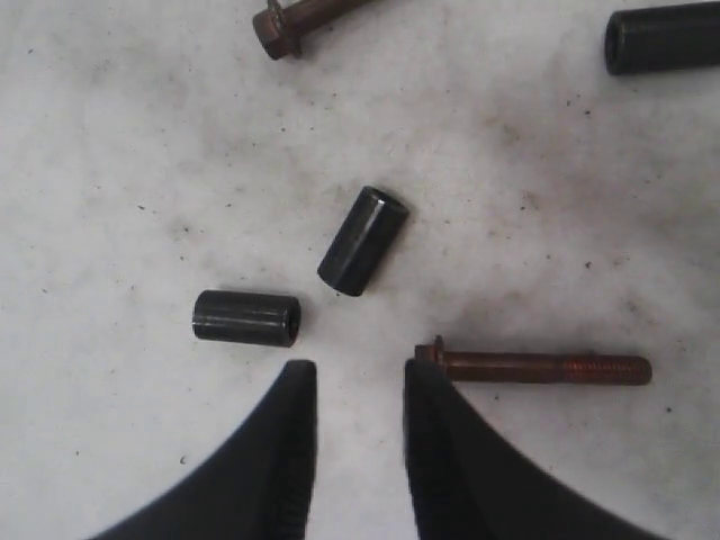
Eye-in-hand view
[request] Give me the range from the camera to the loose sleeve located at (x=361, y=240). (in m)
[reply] 0.176 metres
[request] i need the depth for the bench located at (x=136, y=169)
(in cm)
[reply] 20.1 centimetres
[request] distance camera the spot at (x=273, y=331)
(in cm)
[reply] 18.4 centimetres
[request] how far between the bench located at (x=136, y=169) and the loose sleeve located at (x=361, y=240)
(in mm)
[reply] 89 millimetres
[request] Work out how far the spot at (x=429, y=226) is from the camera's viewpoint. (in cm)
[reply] 18.5 centimetres
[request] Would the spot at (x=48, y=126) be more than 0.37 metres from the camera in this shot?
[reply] no
